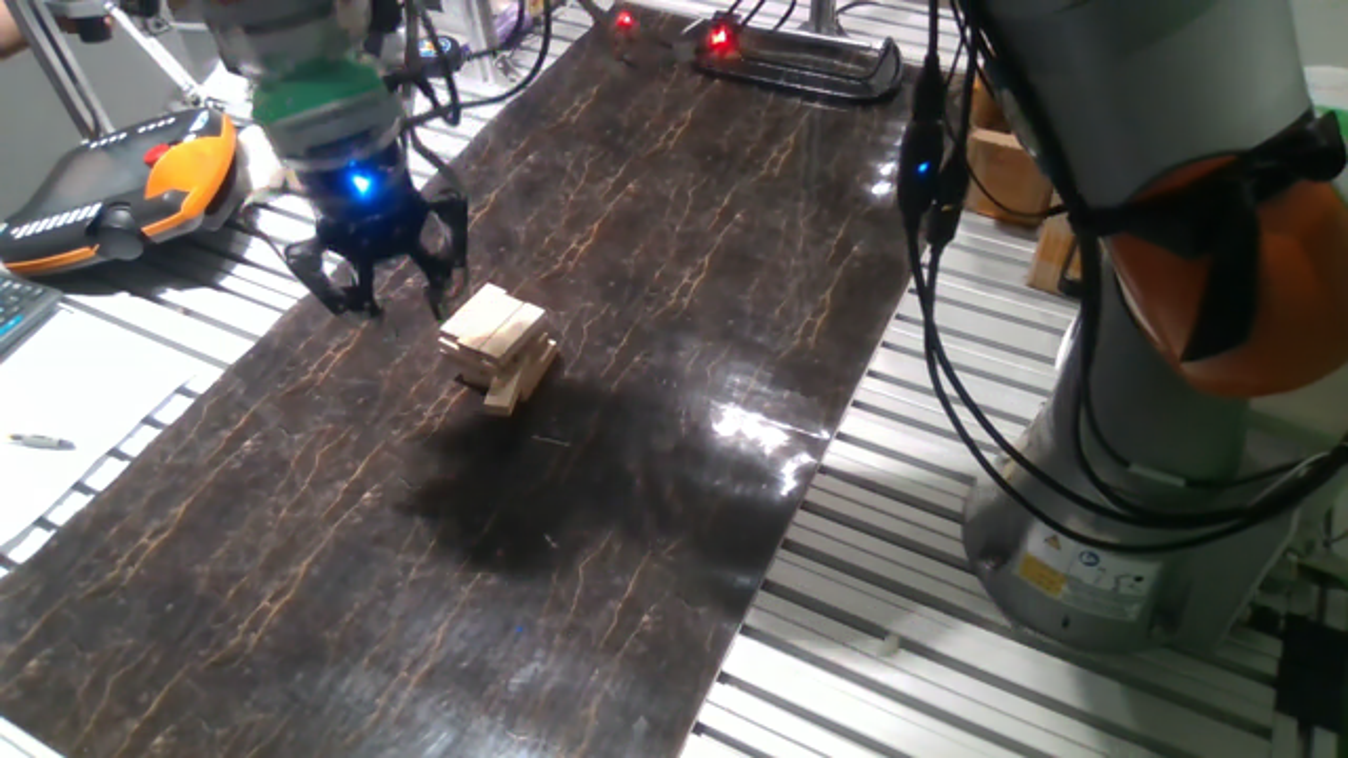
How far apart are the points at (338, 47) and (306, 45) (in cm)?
2.2
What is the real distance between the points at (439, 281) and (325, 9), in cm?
24.0
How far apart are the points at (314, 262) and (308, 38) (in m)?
0.19
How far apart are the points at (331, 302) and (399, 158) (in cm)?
13.0
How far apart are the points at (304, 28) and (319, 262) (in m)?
0.20
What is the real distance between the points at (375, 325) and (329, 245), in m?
0.09
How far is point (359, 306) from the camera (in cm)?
76.0
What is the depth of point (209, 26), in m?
0.59
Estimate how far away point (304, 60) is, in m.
0.60
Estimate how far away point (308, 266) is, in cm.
72.2
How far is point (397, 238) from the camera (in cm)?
73.1
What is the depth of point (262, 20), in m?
0.57
